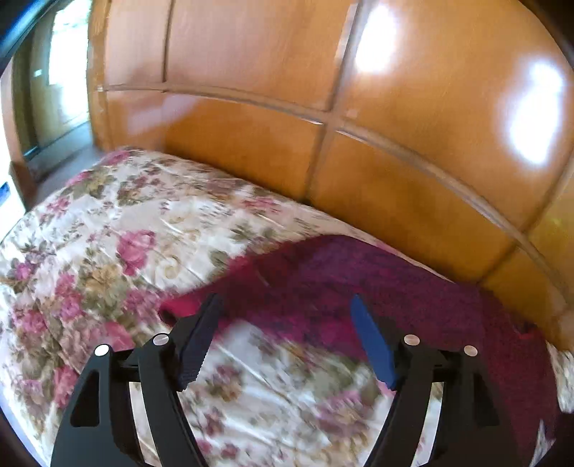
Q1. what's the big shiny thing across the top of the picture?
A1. a glossy wooden panel, like a headboard

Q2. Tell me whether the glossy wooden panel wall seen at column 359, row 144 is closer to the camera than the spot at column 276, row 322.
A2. No.

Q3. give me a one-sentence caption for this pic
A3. A dark red garment lies spread out on a floral bedspread in front of a glossy wooden panel.

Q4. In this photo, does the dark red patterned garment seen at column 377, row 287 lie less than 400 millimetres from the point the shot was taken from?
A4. Yes.

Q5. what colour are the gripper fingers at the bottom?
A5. black

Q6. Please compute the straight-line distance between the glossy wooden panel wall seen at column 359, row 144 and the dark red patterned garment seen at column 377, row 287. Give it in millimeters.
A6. 196 millimetres.

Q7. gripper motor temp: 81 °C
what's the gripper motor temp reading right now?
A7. The gripper motor is reading 81 °C.

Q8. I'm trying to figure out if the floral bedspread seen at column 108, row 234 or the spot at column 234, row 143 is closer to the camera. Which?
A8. The floral bedspread seen at column 108, row 234.

